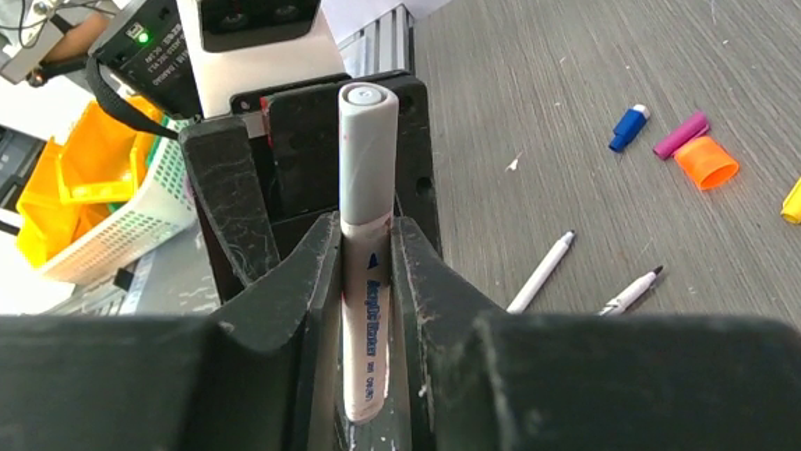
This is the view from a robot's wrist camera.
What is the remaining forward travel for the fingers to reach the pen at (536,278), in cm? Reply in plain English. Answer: Depth-wise, along the approach, the pen at (536,278) lies in front of the fingers by 10.8 cm.
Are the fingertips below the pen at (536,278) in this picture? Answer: No.
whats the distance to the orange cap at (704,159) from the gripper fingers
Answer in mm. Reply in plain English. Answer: From the end effector fingertips to the orange cap at (704,159) it is 306 mm.
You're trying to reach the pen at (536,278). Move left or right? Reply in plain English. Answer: For alignment with the pen at (536,278), the direction of travel is right.
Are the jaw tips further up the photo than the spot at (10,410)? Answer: Yes.
